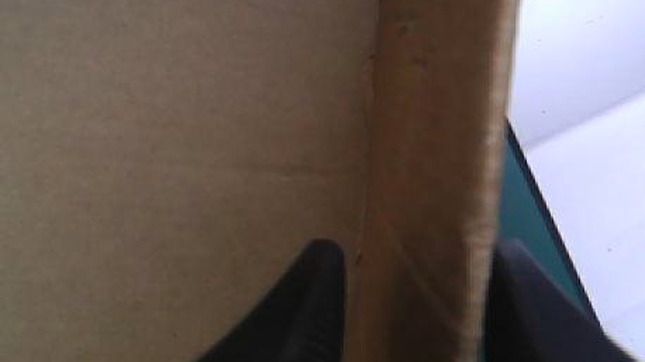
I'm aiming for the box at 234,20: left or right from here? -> left
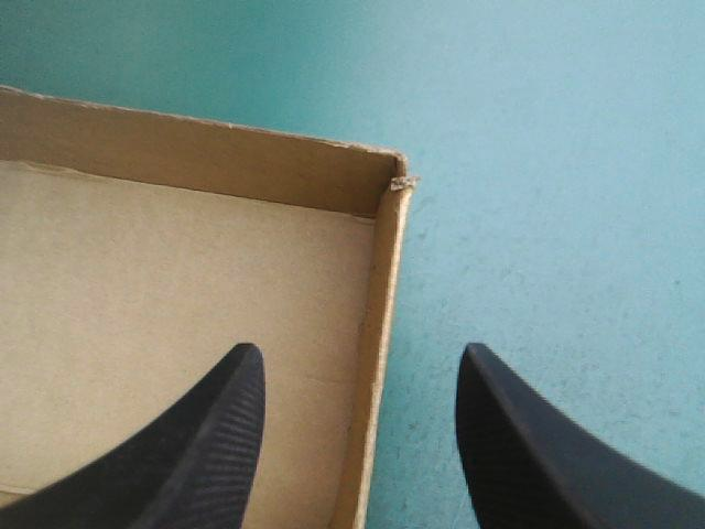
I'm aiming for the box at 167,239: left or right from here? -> left
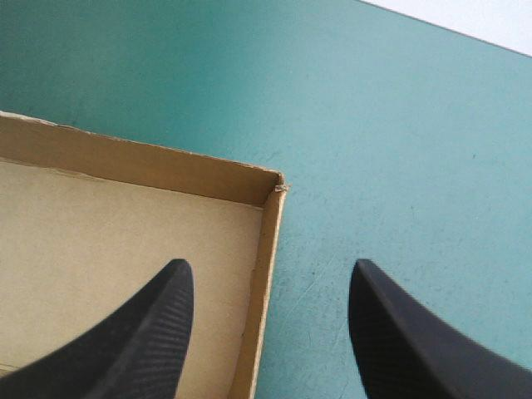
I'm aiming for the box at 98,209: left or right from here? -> left
